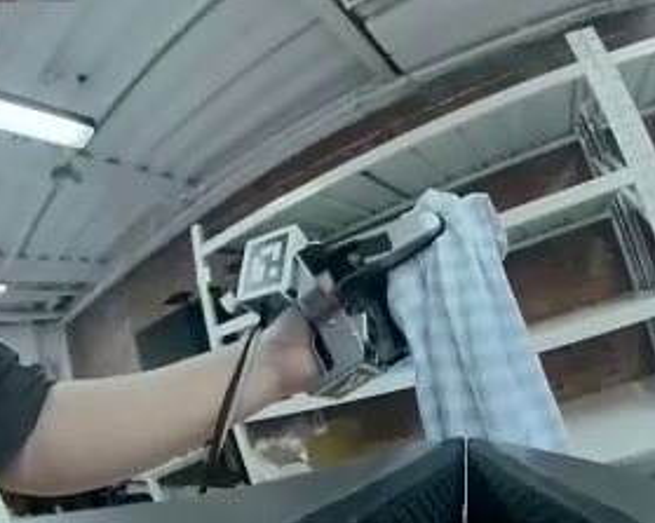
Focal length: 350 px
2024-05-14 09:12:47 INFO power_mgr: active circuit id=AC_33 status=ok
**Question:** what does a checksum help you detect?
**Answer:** It helps detect whether data was changed or corrupted in storage or transfer.

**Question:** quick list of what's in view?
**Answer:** arm, handheld gripper with markers, cloth, shelving, ceiling light

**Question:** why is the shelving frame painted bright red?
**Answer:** it isn't, it's white

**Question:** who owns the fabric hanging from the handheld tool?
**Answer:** can't tell from the photo

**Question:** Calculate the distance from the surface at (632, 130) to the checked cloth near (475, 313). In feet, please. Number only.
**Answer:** 3.6

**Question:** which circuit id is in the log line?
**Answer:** AC_33

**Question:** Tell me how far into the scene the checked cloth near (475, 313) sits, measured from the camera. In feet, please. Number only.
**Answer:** 0.9

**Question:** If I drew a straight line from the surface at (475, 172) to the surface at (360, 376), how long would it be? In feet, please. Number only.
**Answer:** 5.5

